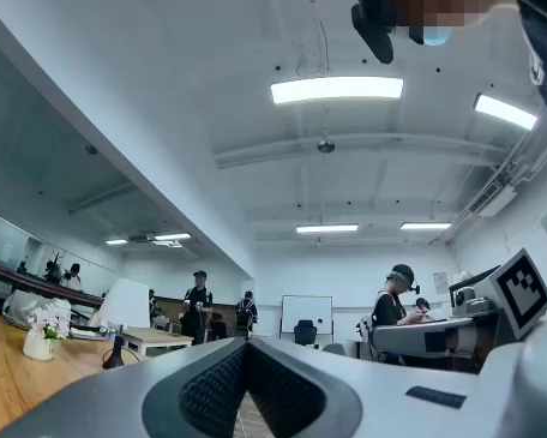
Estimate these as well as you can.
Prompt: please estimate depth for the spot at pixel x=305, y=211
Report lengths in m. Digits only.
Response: 3.96

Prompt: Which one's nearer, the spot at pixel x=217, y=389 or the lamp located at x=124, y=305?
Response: spot at pixel x=217, y=389

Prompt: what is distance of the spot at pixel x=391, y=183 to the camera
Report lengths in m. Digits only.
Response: 3.21

